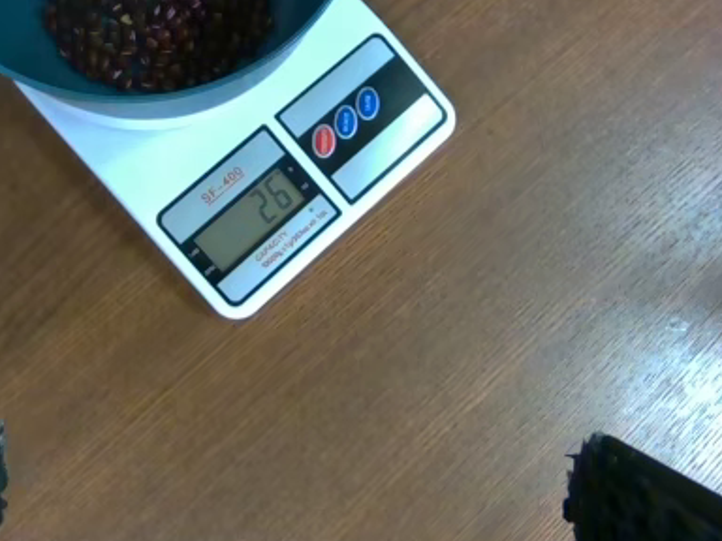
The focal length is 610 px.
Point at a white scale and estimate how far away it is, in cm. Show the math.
Position in the image: (245, 186)
Edges: (127, 208), (361, 2)
Size in the image = √((361 − 127)² + (208 − 2)²) = 312 px
Real size ≈ 15.1 cm
Distance = focal length × real size ÷ size in the image = 610 × 15.1 ÷ 312 = 29.5 cm
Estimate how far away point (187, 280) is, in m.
0.296
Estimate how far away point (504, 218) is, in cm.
31.3
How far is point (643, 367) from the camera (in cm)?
30.7
